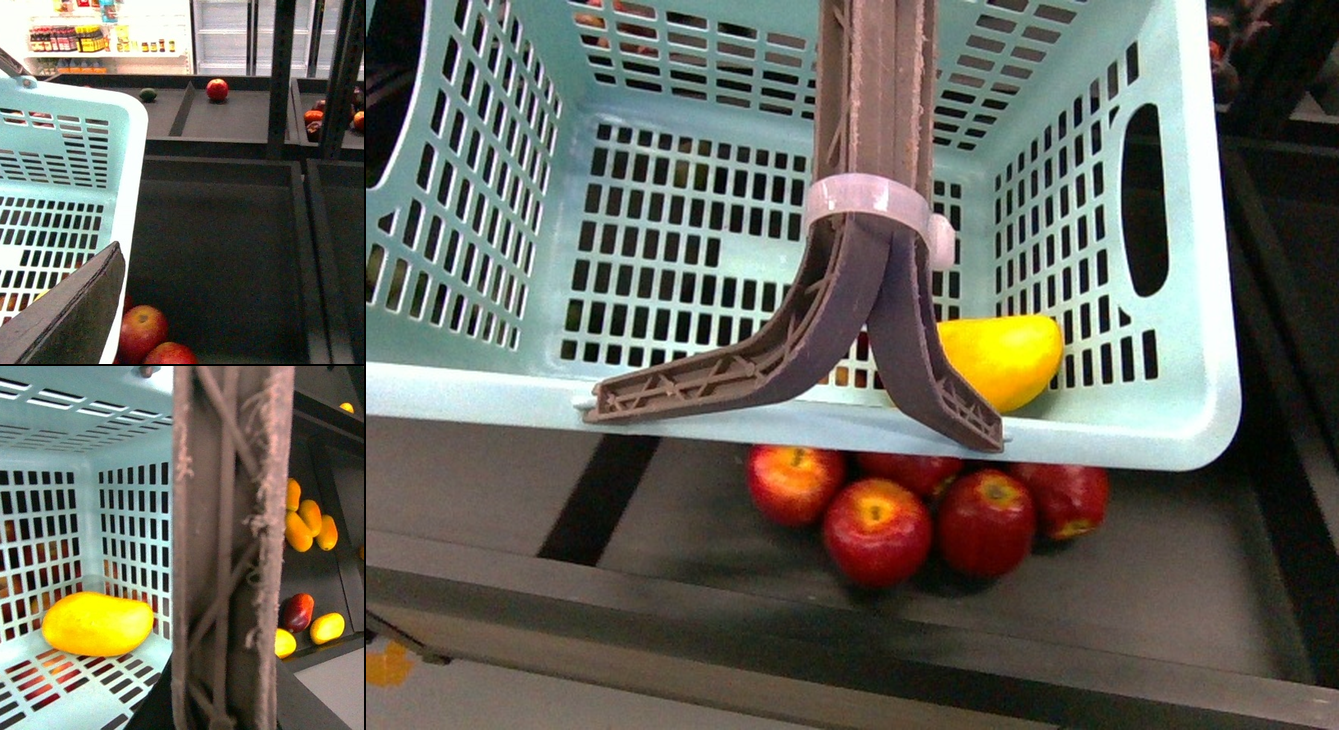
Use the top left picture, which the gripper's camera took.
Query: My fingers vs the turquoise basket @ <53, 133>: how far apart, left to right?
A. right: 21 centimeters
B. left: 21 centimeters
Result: B
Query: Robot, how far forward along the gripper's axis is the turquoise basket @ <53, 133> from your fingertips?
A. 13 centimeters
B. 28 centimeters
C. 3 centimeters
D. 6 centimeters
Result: B
